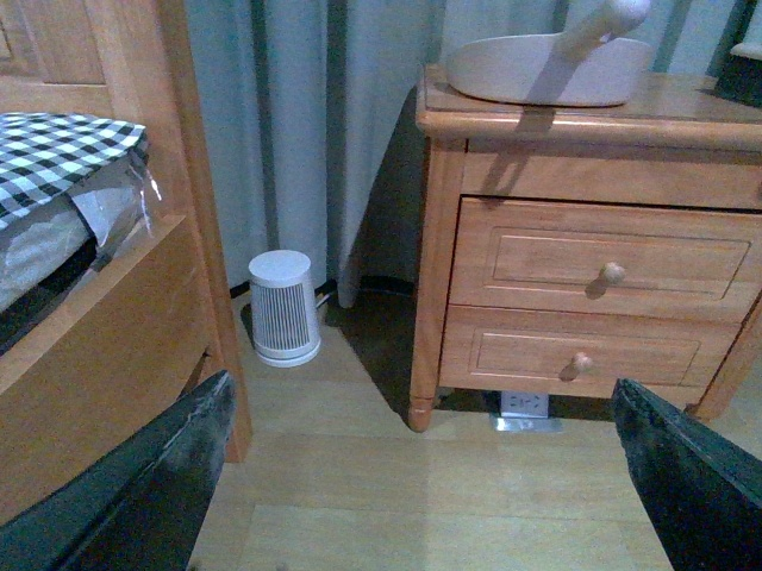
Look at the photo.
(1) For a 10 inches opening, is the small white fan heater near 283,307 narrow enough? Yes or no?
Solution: Yes
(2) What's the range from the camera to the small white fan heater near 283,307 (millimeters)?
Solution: Roughly 865 millimeters
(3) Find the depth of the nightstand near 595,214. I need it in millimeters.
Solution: Roughly 551 millimeters
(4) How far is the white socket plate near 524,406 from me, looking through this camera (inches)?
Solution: Roughly 32.7 inches
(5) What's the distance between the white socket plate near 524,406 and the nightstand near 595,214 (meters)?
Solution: Roughly 0.404 meters
